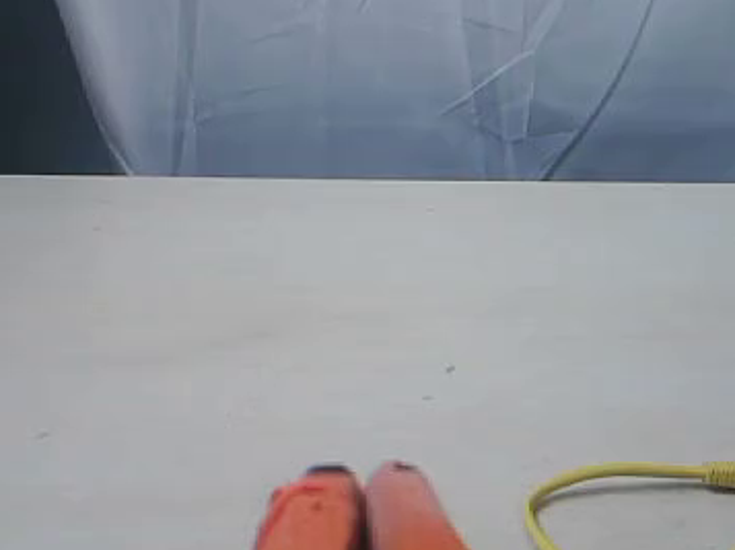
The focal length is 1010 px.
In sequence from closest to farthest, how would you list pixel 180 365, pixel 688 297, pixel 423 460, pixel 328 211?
pixel 423 460, pixel 180 365, pixel 688 297, pixel 328 211

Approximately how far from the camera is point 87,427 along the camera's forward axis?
0.45m

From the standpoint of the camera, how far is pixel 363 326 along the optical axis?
52.9cm

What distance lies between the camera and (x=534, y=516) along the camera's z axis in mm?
405

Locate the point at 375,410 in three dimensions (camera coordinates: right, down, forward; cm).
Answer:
(0.4, 6.3, 46.6)

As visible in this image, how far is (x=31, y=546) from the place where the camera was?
1.270 ft

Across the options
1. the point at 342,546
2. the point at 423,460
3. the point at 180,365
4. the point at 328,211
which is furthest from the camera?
the point at 328,211

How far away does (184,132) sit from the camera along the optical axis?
762 mm

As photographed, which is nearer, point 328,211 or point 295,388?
point 295,388

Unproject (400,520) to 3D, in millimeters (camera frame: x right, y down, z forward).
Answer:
(3, 24, 100)

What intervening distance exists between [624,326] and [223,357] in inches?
8.27

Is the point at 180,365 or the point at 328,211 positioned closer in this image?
the point at 180,365

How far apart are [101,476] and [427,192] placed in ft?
1.08

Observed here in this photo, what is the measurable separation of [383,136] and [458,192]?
117mm

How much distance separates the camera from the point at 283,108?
76.0 cm

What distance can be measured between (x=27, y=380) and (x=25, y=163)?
2.268 ft

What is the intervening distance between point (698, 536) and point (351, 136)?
1.472ft

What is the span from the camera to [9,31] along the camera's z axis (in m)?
1.04

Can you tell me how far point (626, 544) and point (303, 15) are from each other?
1.536 ft

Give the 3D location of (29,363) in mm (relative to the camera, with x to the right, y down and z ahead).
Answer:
(-164, 43, 492)

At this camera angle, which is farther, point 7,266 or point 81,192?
point 81,192

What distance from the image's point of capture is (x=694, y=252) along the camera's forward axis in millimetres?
613

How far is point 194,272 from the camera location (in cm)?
57.5
